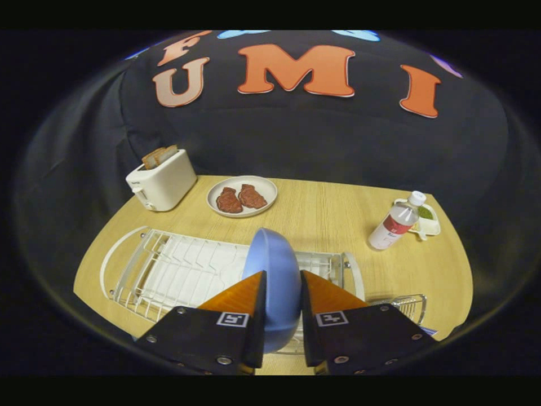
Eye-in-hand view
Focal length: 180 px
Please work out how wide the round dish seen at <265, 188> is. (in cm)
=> 19.4
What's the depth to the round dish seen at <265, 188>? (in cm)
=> 51.9
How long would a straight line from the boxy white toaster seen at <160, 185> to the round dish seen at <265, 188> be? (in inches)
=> 11.4
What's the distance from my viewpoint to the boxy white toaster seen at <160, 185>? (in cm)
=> 39.9
